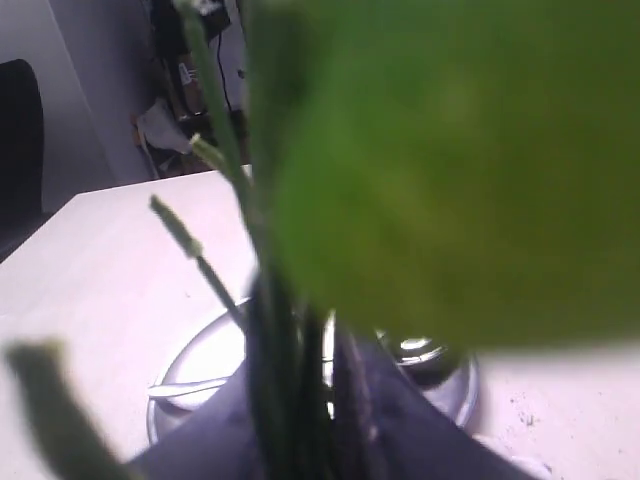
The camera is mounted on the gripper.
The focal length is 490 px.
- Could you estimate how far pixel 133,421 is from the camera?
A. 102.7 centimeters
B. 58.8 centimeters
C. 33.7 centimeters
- C
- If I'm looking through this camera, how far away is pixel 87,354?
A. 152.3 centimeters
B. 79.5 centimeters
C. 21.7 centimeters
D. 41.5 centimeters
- D
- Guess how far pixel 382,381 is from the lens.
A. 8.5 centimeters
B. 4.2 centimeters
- A
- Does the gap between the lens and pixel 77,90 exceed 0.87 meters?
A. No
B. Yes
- B
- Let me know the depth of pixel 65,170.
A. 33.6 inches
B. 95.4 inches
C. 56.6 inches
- C
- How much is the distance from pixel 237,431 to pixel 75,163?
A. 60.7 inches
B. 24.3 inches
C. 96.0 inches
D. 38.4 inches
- A
